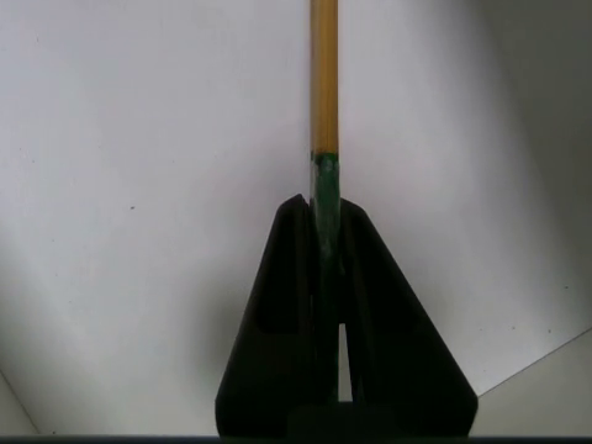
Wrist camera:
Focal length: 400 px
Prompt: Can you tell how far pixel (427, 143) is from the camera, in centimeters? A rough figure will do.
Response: 17cm.

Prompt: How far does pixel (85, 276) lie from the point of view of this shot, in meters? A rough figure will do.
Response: 0.17m.

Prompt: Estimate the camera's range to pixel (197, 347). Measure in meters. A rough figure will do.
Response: 0.17m.

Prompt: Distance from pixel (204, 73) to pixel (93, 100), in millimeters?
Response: 45mm.

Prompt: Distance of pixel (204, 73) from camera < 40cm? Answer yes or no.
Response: Yes.

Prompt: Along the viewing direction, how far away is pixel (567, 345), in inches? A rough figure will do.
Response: 7in.

